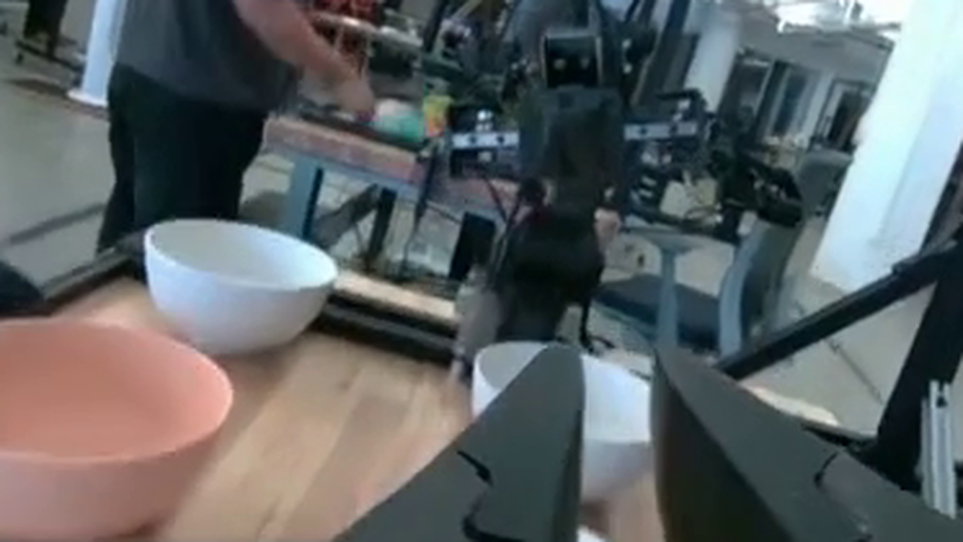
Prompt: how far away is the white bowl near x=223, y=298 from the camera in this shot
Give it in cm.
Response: 61.9 cm

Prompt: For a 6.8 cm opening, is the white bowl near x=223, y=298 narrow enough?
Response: No

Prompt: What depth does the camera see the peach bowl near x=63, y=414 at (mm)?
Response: 478 mm

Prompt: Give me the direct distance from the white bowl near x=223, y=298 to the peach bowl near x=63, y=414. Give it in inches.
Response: 6.2 in

